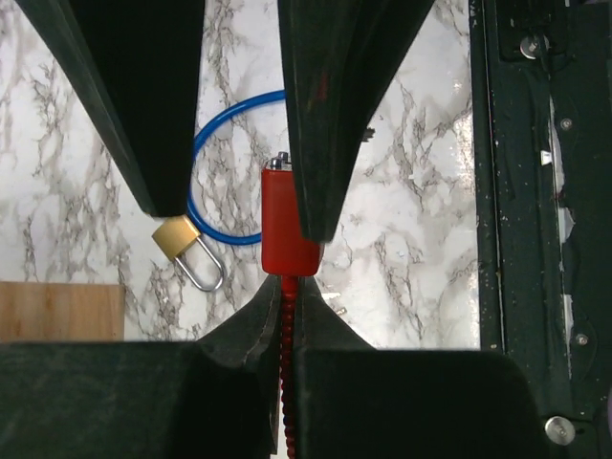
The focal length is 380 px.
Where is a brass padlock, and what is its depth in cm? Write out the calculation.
Position in the image: (177, 233)
Opposite edges: (177, 265), (206, 244)
Apparent size = √((206 - 177)² + (265 - 244)²) = 36 px
True size ≈ 4.9 cm
Depth = focal length · true size / apparent size = 380 · 4.9 / 36 = 51.7 cm
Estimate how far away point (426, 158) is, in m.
0.452
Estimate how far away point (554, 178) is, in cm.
42.3
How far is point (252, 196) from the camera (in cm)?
49.2
